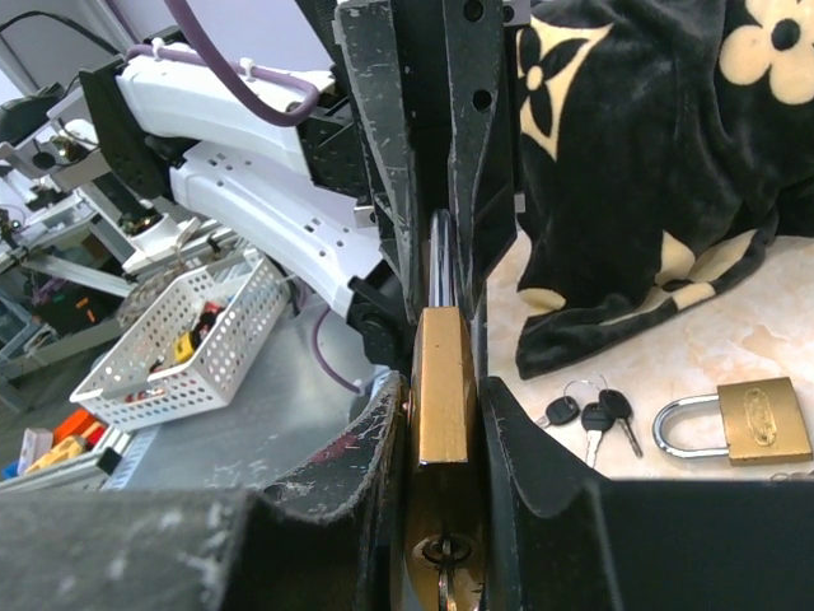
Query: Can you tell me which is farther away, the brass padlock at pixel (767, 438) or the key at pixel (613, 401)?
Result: key
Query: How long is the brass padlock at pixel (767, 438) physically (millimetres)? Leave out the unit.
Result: 100
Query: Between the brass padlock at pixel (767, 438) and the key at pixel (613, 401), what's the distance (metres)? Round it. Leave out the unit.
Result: 0.12
